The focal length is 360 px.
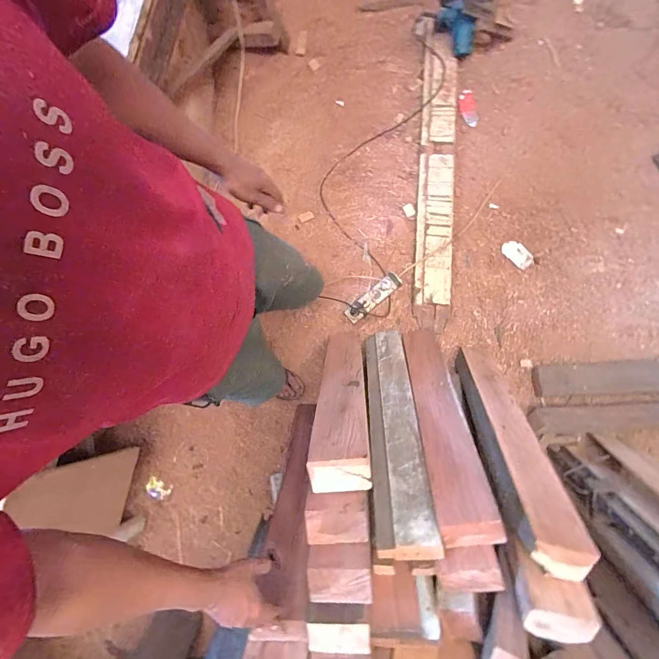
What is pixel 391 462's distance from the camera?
34.68 inches

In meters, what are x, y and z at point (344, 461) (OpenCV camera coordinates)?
(0.028, 0.237, 0.650)

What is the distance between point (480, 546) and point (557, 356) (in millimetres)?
1022

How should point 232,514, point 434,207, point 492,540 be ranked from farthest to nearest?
point 434,207 > point 232,514 > point 492,540

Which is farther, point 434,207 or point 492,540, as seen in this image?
point 434,207

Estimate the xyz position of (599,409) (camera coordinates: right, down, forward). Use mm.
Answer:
(985, 292, 1316)

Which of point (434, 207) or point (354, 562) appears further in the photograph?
point (434, 207)

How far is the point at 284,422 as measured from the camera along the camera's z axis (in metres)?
1.38

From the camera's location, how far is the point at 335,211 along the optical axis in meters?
1.58

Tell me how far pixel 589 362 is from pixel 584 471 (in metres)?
0.49

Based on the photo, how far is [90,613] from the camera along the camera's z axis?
356 millimetres

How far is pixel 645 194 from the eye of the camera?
1.65 metres

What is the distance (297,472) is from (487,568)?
0.76 m

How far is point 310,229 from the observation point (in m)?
1.57

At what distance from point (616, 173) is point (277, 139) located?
5.247 feet

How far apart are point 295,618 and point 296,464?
2.298ft

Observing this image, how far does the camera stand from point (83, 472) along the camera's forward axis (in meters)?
0.97

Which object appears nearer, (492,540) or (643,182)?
(492,540)

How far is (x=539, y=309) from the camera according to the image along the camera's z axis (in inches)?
58.95

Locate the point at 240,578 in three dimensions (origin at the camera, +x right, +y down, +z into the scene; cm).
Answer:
(-13.2, 37.0, 53.7)

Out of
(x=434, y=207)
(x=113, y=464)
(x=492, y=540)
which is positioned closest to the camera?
(x=492, y=540)

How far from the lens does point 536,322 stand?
4.879ft

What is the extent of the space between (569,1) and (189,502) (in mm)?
3054
